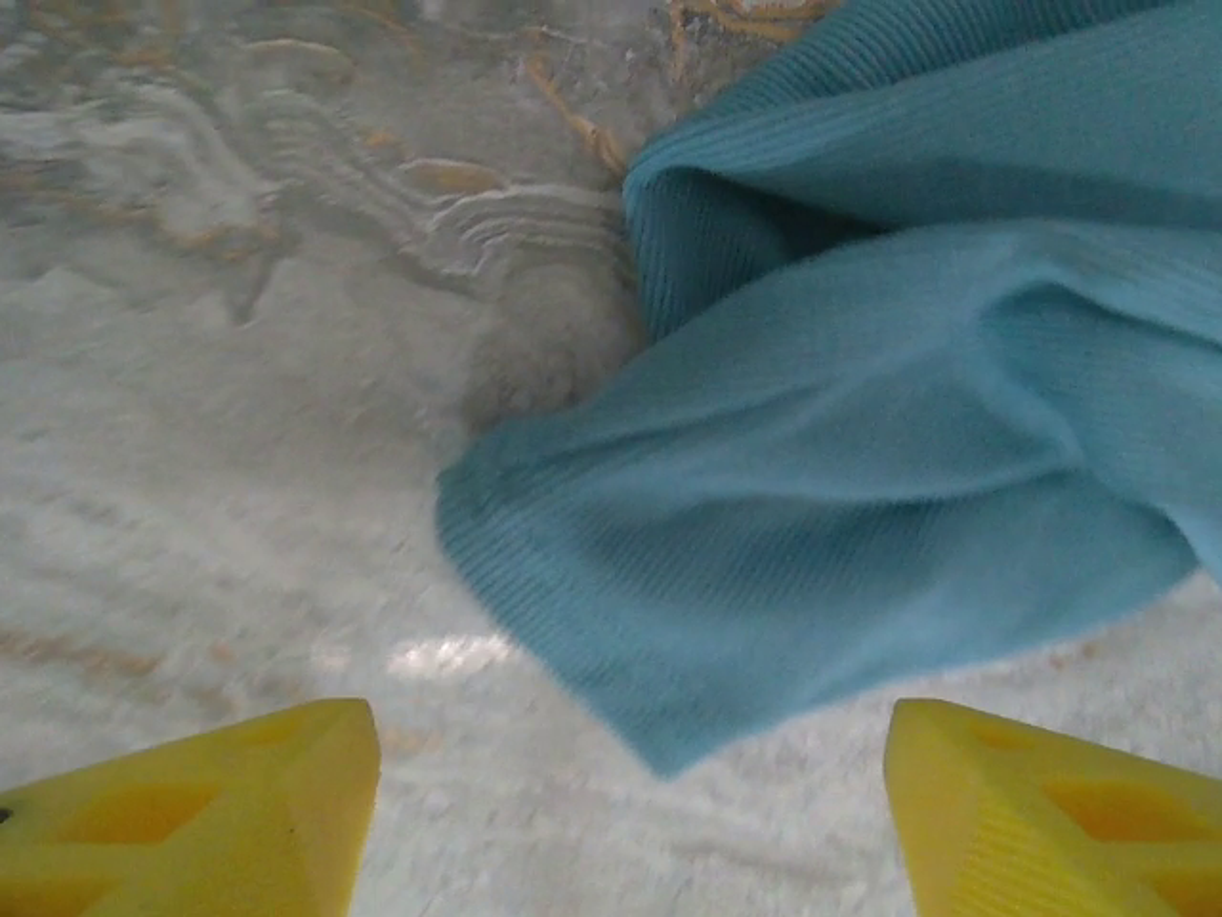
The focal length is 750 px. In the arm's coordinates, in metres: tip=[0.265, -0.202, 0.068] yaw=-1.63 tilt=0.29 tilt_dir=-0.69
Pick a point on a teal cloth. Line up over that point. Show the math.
Teal cloth: at (800, 478)
Spot straight below the gripper: (597, 632)
Error right in the picture: about 0.033 m
Error up in the picture: about 0.025 m
Picture right, in the arm's axes = (cos(yaw), sin(yaw)) = (cos(-1.63), sin(-1.63)) = (-0.059, -0.998)
Picture up, in the arm's axes = (-sin(yaw), cos(yaw)) = (0.998, -0.059)
Move = error right * picture right + error up * picture up = 0.033 * (-0.059, -0.998) + 0.025 * (0.998, -0.059) = (0.023, -0.034) m
Target = tip + move = (0.265, -0.202) + (0.023, -0.034) = (0.288, -0.236) m
Length of the move = sqrt(0.023^2 + (-0.034)^2) = 0.041 m
Lined up before moving (within 0.02 m)? 0.041 >= 0.02, so no
